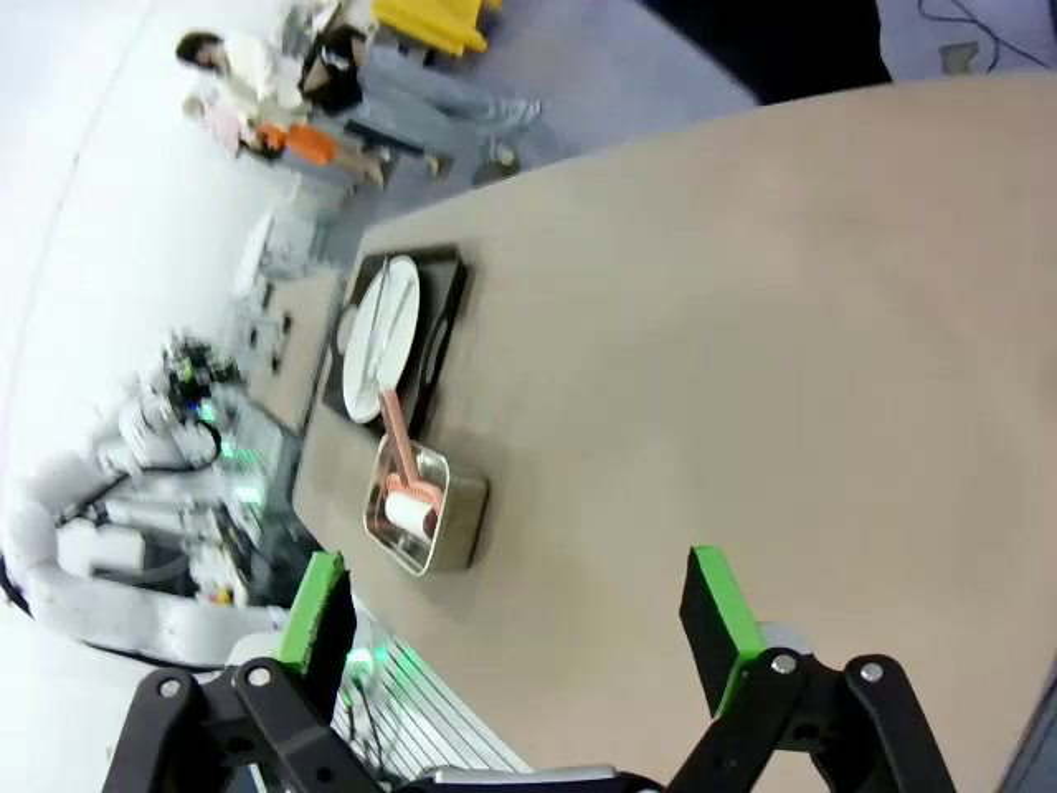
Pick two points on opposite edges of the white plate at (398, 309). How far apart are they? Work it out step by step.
Real size ≈ 25.9 cm
Opposite edges: (356, 420), (405, 257)
Apparent size = √((405 − 356)² + (420 − 257)²) = 170 px
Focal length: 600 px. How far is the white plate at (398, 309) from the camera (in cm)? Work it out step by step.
Distance = focal length × real size ÷ apparent size = 600 × 25.9 ÷ 170 = 91.4 cm
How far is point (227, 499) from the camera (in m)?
2.003
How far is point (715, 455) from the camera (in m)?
0.406
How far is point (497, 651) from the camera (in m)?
0.544
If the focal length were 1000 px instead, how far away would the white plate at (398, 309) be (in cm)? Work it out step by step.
Distance = focal length × real size ÷ apparent size = 1000 × 25.9 ÷ 170 = 152.4 cm
